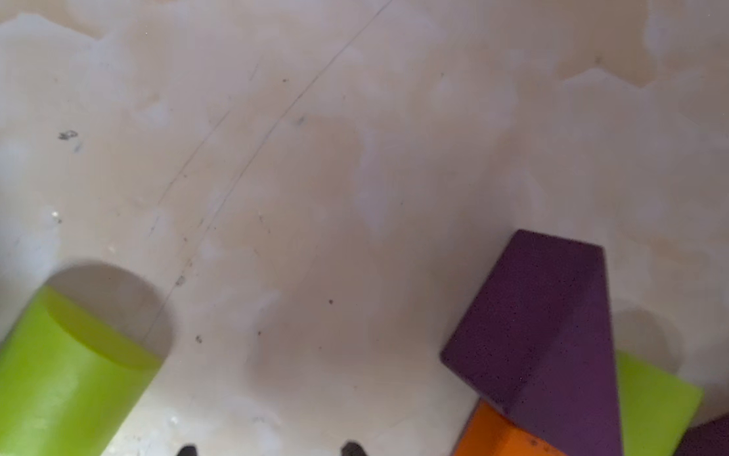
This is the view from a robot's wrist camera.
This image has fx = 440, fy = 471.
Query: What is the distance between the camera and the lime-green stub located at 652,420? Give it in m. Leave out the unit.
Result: 0.146
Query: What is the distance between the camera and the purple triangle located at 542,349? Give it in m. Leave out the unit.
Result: 0.115
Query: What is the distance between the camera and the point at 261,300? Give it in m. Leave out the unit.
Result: 0.116
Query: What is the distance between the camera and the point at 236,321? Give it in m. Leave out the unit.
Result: 0.114
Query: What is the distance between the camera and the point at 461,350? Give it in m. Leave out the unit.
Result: 0.133
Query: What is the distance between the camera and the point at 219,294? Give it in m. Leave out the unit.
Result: 0.112
